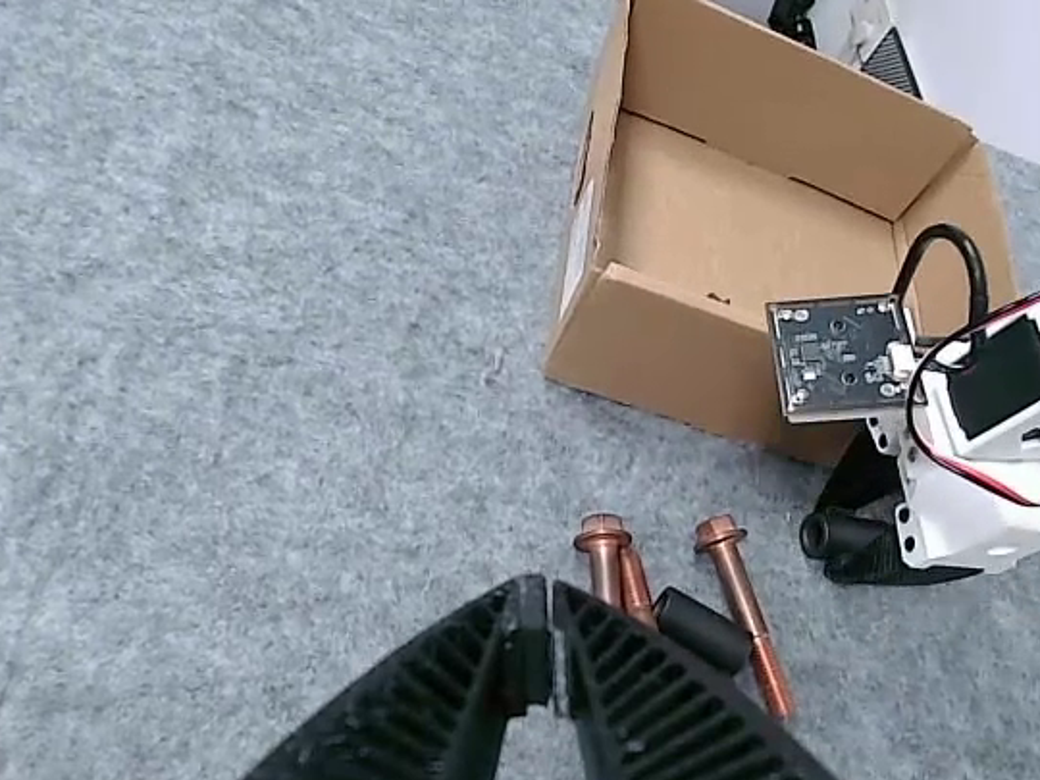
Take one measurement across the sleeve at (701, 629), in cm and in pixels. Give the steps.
Physical size ≈ 3.7 cm
Opposite edges: (656, 603), (750, 659)
Apparent size = sqrt((750 - 656)^2 + (659 - 603)^2) = 109 px
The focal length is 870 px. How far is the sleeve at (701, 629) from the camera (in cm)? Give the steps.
Depth = focal length * physical size / apparent size = 870 * 3.7 / 109 = 29.5 cm
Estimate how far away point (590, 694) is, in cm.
10.7
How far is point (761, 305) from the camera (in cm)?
42.0
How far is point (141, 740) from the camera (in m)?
0.252
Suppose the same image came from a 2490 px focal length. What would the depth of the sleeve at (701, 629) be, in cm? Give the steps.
Depth = focal length * physical size / apparent size = 2490 * 3.7 / 109 = 84.5 cm
